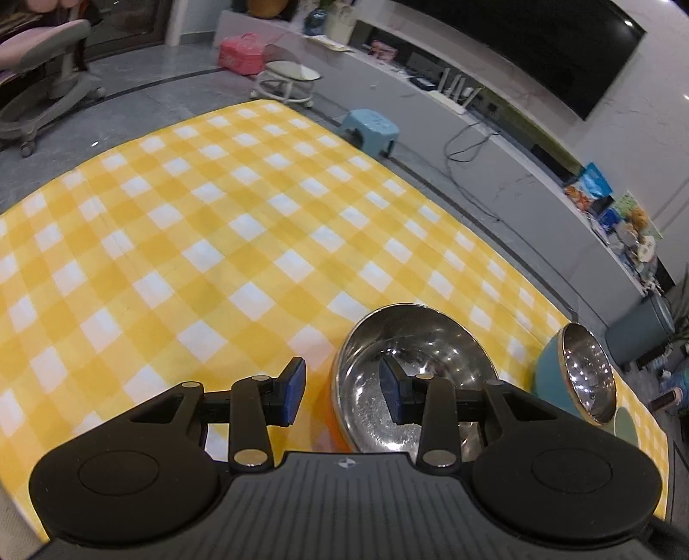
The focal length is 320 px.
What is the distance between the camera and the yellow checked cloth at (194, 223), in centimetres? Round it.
Approx. 28 cm
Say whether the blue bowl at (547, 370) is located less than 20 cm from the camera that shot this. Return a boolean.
False
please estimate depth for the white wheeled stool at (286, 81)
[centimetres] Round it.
Approx. 119 cm
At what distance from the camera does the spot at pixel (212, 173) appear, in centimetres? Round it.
Approx. 33 cm
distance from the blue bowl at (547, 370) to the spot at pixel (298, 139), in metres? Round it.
Approx. 0.43 m
